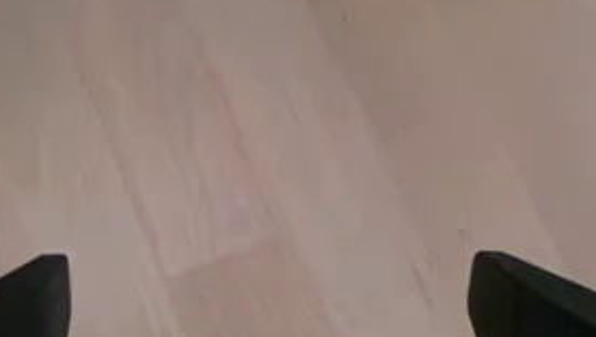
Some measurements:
1. Point 1,320 closer than point 521,160? (yes/no)
Yes.
2. In this picture, how far from the camera is point 560,320 in metres?
Roughly 0.088m from the viewpoint.
3. Estimate the true distance between point 204,115 and point 560,320. Answer in metres.
That's roughly 0.177m.
4. Is point 234,122 in excess of 0.17m from the lens? (yes/no)
Yes.
